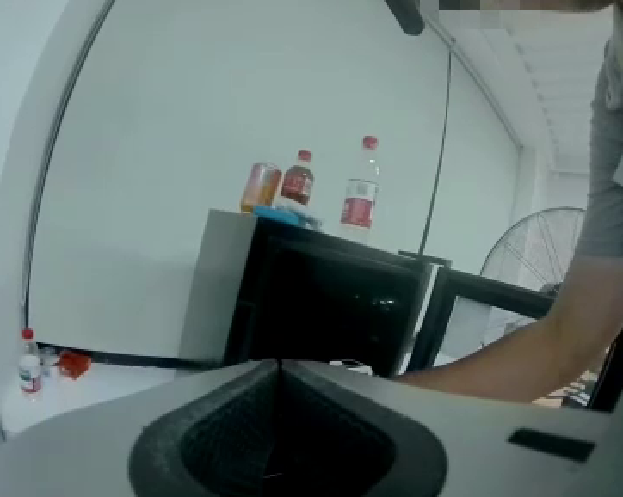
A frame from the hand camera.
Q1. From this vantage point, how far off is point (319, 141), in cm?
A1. It's 92.4 centimetres away.

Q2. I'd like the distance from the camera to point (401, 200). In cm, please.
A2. Looks like 122.7 centimetres.

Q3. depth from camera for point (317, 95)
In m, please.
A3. About 0.881 metres from the camera.

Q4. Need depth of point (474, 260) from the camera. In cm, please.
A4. About 184.9 centimetres.

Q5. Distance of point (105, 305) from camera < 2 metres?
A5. yep

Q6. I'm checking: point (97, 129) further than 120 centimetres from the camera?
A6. nope

